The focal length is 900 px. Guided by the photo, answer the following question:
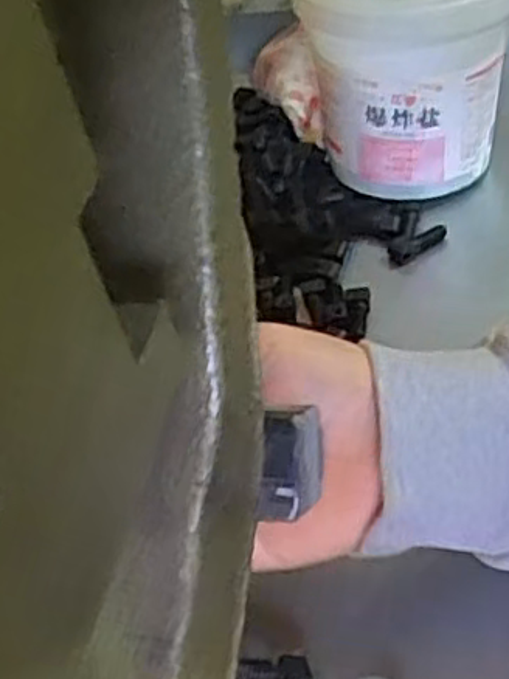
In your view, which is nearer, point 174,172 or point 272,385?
point 174,172

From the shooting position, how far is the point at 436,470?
0.993 feet

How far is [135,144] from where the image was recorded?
15.5 cm

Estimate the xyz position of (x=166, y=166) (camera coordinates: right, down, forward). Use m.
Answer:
(-0.015, -0.029, 0.154)

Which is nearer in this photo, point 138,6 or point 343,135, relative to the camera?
point 138,6

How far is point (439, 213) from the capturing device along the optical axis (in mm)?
521

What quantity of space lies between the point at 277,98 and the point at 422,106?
0.151 metres

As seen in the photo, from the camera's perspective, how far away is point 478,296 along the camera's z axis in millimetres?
491

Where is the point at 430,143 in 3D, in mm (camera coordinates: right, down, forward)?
(101, -112, 506)

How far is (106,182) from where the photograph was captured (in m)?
0.157

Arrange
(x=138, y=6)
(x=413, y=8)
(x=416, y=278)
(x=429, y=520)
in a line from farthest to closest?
(x=416, y=278), (x=413, y=8), (x=429, y=520), (x=138, y=6)

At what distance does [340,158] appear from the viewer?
0.538 m

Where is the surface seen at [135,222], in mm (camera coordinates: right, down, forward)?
(-20, -20, 157)

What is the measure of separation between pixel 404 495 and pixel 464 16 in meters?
0.272

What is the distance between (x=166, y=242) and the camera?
15.6cm

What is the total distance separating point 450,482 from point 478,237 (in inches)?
9.26

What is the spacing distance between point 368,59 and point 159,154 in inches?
13.73

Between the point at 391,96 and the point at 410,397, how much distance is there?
236 mm

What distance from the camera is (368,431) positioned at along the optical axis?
0.305 meters

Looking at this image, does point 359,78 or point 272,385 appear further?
point 359,78

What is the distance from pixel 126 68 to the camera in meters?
0.152

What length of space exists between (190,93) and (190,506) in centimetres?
7.1

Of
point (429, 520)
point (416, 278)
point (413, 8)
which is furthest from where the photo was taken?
point (416, 278)
